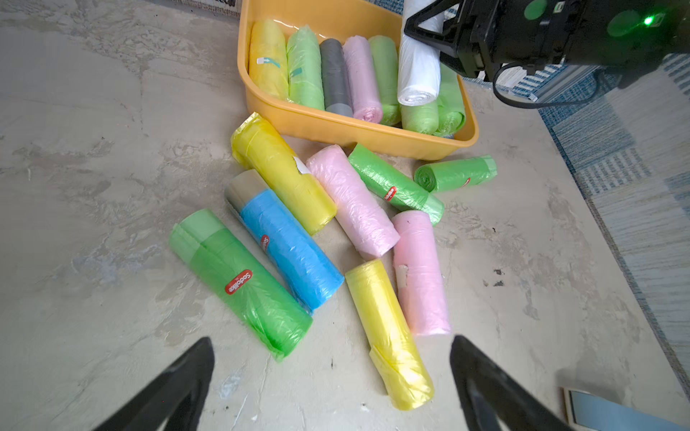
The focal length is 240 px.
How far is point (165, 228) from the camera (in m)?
0.24
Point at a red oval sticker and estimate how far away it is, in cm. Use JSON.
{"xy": [238, 282], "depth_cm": 21.0}
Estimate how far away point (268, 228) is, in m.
0.24
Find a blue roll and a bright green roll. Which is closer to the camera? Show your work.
Blue roll: at (312, 276), depth ≈ 23.2 cm
Bright green roll: at (444, 175), depth ≈ 34.8 cm
Compare the depths: 23.2 < 34.8
Closer: blue roll
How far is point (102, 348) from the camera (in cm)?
19.3
